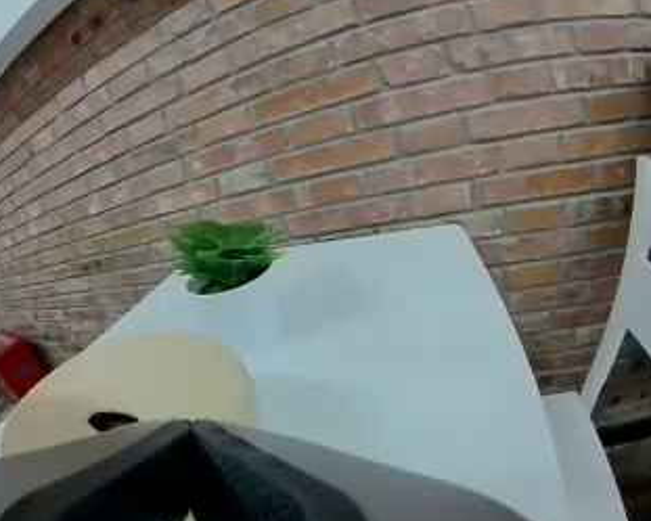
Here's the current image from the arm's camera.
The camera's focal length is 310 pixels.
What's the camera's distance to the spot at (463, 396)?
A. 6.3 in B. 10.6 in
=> B
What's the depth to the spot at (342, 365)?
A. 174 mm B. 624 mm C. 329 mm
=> C
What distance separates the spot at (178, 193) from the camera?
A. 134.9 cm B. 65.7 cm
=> B
